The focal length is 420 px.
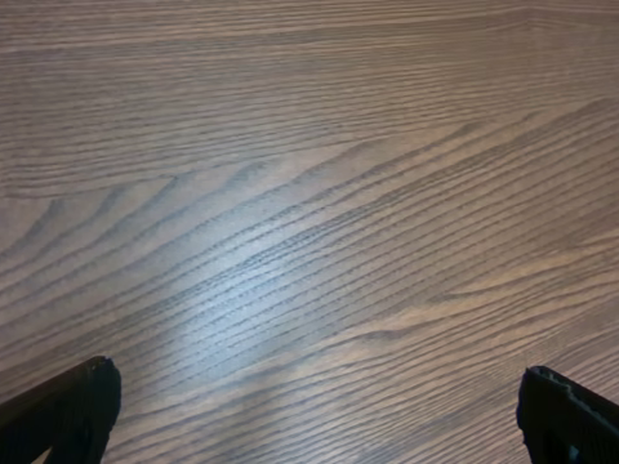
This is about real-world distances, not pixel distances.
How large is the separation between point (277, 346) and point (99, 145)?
15.6cm

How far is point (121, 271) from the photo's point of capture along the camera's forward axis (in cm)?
23.2

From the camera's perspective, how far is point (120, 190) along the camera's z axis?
241 millimetres

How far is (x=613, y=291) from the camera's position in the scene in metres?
0.342

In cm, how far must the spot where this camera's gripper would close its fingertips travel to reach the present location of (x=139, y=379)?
16.3

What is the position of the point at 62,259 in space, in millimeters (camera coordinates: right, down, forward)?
(-131, 15, 224)

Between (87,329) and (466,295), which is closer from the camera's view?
(87,329)

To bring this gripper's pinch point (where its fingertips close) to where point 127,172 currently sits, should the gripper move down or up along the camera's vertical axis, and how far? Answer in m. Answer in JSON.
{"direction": "up", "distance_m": 0.069}

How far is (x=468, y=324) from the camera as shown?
0.291 meters

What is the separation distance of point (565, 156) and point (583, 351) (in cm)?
16.6

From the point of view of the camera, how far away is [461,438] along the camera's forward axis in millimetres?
270

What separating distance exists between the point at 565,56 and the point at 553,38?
0.82 inches

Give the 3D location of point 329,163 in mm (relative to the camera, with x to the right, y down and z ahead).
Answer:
(14, -47, 287)

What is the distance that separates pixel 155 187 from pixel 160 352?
0.307ft

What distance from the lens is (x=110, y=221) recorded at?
0.236 metres

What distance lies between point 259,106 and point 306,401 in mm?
189

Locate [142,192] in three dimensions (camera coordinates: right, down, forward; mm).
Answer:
(-96, -23, 245)

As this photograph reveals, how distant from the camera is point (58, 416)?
7.5 cm

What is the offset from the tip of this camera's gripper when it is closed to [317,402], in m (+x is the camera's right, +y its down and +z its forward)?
(0.003, 0.067, 0.152)

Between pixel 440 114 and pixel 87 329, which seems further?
pixel 440 114

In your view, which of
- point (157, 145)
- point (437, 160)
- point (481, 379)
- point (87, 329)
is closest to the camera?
point (87, 329)

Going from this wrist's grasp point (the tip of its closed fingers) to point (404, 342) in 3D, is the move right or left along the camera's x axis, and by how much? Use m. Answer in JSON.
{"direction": "right", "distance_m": 0.060}

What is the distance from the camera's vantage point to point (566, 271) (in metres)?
0.331

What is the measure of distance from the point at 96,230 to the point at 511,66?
0.357 meters

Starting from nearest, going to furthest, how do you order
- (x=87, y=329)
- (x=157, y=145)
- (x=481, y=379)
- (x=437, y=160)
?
1. (x=87, y=329)
2. (x=157, y=145)
3. (x=481, y=379)
4. (x=437, y=160)

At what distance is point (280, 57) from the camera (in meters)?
0.294

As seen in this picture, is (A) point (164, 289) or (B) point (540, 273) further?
(B) point (540, 273)
